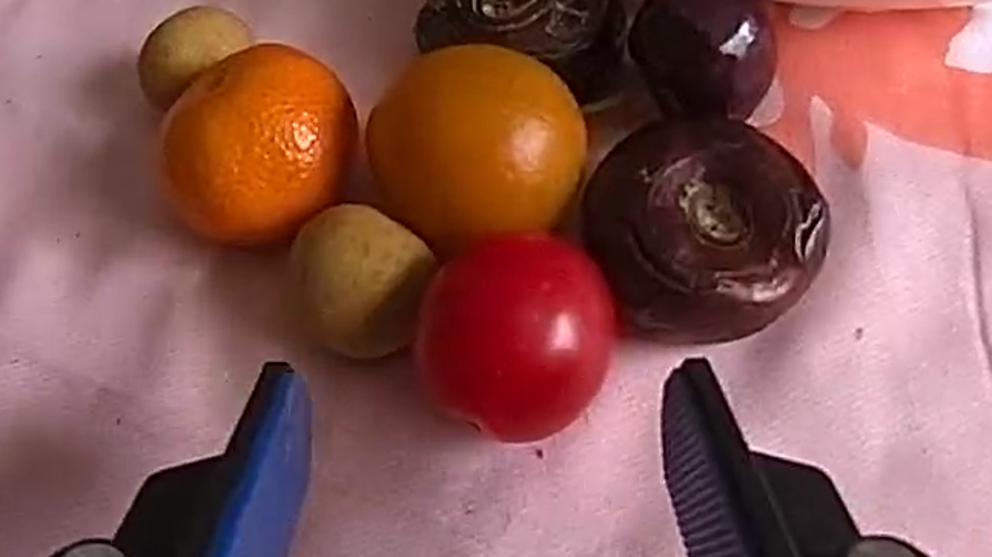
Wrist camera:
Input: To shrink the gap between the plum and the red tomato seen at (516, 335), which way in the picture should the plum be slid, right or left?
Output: Left
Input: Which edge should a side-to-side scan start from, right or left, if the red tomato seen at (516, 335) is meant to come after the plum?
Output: Right
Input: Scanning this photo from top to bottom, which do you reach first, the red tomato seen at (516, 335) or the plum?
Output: The plum
